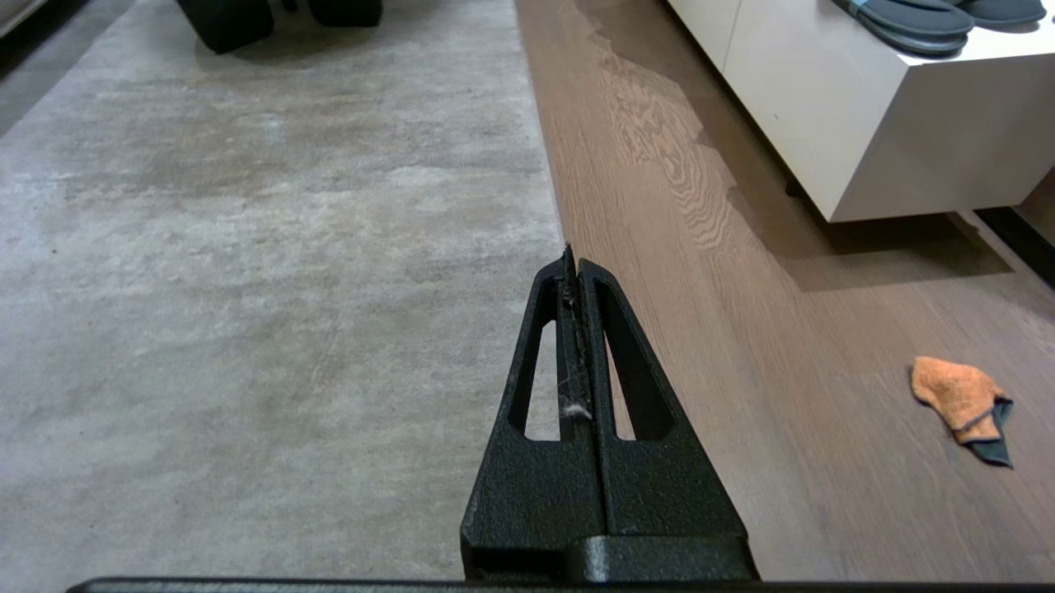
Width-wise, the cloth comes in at 98 mm.
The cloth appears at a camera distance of 795 mm.
